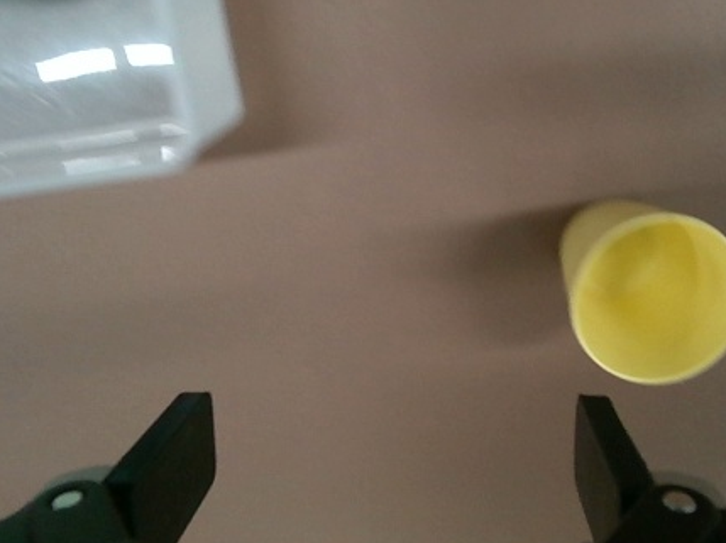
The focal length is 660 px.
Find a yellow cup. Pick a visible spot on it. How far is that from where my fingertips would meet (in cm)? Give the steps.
Where the fingertips would meet: pixel (394, 437), depth ≈ 16.4 cm
Yellow cup: pixel (657, 283), depth ≈ 34.8 cm
Forward = object depth − fingertip depth = 34.8 − 16.4 = 18.4 cm
Right of the fingertips ≈ 12.9 cm
Down from the fingertips ≈ -1.3 cm
Straight-line distance = √(forward² + right² + down²) = √(18.4² + 12.9² + (-1.3)²) = 22.5 cm
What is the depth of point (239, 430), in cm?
38.4
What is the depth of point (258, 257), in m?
0.36
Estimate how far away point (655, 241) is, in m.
0.35
